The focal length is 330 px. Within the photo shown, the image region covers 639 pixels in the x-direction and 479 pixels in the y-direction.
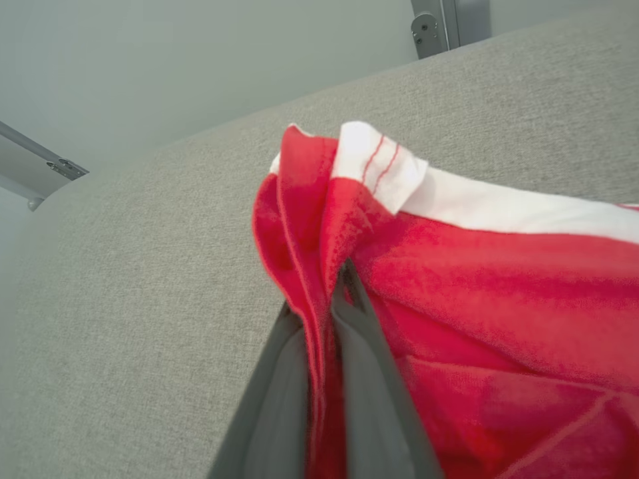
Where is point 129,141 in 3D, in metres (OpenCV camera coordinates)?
(-0.472, -0.244, 0.800)

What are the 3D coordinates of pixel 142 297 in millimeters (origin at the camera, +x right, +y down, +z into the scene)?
(-136, 45, 250)

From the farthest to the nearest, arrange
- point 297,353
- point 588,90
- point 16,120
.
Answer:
point 16,120 → point 588,90 → point 297,353

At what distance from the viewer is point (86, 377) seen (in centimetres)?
24.3

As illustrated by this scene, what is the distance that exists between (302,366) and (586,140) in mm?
178

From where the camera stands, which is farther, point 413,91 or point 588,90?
point 413,91

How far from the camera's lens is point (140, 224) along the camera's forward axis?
299 millimetres

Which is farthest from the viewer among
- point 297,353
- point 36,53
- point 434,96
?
point 36,53

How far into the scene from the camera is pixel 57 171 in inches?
35.71

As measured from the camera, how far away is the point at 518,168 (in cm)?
16.6

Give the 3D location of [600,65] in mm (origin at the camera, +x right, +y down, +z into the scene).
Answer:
(156, -97, 177)

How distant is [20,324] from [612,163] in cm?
49.8

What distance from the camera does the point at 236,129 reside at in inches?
12.64

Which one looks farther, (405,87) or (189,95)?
(189,95)

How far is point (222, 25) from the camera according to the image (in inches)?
19.81

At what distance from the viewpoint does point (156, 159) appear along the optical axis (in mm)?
365

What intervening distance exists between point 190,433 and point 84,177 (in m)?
0.43

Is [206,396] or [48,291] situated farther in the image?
[48,291]

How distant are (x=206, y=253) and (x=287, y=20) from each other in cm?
42.1

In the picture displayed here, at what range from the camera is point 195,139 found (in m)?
0.35

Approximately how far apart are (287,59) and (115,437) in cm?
55.2

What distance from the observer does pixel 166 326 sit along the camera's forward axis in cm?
22.4

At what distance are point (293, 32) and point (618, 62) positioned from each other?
1.458ft
